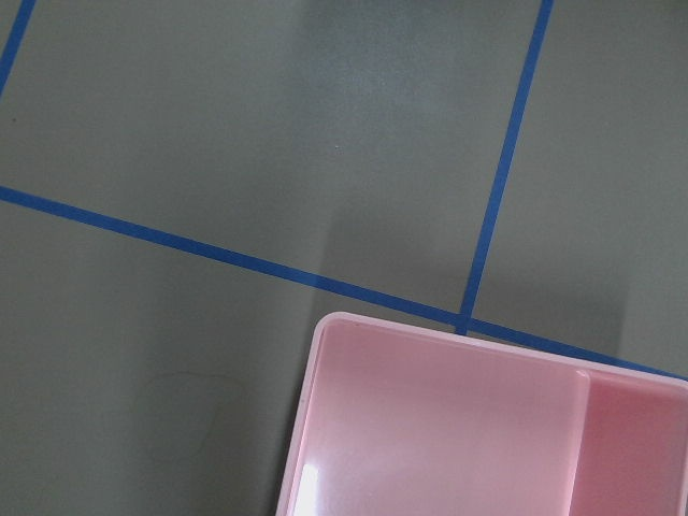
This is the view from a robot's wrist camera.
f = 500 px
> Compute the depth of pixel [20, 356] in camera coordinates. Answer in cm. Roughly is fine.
37cm.
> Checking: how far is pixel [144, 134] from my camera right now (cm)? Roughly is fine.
39cm.
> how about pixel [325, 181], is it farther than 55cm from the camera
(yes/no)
No.
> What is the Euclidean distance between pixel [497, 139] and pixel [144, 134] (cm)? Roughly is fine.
28cm.
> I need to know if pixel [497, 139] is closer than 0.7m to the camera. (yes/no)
Yes.
